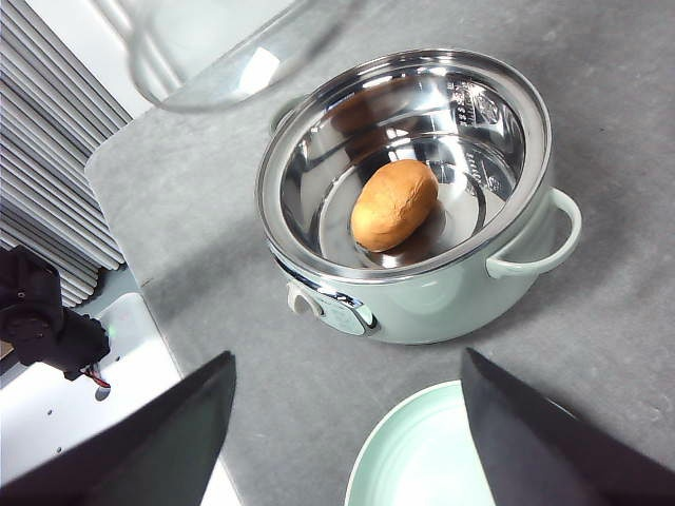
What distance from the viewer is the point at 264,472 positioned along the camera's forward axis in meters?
0.42

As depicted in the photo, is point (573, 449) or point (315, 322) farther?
point (315, 322)

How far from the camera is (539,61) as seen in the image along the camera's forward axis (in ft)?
1.87

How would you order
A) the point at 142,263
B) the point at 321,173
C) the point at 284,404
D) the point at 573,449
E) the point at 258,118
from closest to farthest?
the point at 573,449 < the point at 284,404 < the point at 321,173 < the point at 142,263 < the point at 258,118

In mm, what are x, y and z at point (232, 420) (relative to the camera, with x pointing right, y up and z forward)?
(-109, -162, 459)

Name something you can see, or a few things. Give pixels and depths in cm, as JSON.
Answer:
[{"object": "potato", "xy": [394, 203], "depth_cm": 40.2}, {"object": "open steamer", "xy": [421, 285], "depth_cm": 33.2}, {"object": "grey counter", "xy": [633, 128], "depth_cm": 48.0}]

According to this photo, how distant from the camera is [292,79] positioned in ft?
2.35

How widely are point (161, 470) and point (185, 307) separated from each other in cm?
49.3

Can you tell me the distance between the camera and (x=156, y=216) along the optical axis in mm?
653

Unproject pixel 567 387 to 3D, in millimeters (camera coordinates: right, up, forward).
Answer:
(175, -107, 378)

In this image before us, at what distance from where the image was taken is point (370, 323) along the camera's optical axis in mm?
376

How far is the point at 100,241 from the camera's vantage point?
1.63m

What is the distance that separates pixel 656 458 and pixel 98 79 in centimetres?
156.6

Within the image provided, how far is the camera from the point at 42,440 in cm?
52.4

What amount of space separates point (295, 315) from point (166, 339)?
15.8cm

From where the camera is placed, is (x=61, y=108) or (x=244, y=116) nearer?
(x=244, y=116)

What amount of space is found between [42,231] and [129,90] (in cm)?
51.0

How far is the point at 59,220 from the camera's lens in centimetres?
149.5
